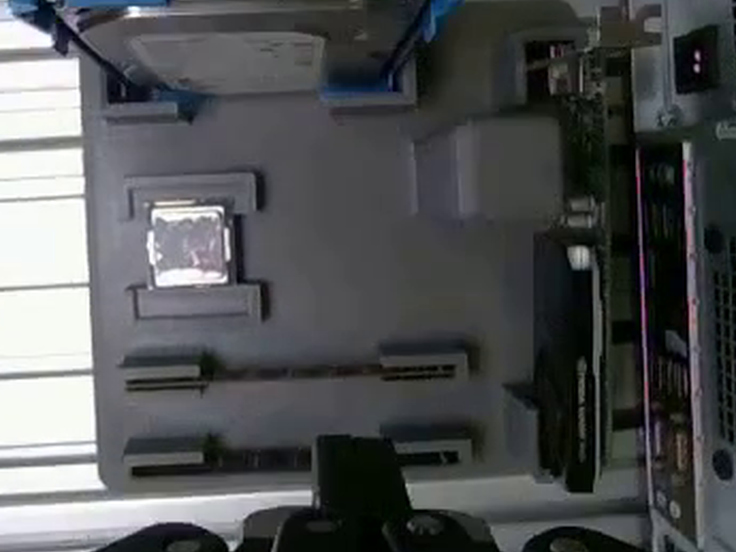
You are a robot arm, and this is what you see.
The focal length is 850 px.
Query: Please compare the dark expansion card and the square processor chip and say which is nearer to the camera. Answer in a sentence.
Result: In the depth comparison of the dark expansion card and the square processor chip, the closer one is the dark expansion card.
Query: What's the square processor chip's width? Answer in a sentence.
Result: A grasp on the square processor chip requires a jaw opening of about 3.5 cm.
Query: ok so the silver hard drive and the grey holder, which one is further away from the camera in this shot
Answer in a sentence.
Result: Of the two, the silver hard drive and the grey holder, the farther is the grey holder.
